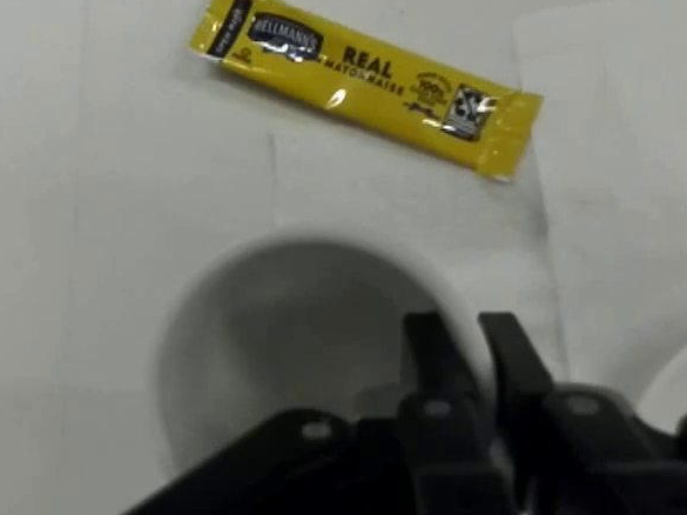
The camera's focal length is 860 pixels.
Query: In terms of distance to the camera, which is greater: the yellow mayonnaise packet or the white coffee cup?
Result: That would be the yellow mayonnaise packet.
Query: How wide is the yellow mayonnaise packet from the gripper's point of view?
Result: It's about 2.7 centimetres across.
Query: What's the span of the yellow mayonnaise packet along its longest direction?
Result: About 11.1 centimetres.
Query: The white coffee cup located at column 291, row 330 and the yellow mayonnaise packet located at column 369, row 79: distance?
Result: 9.7 centimetres or so.
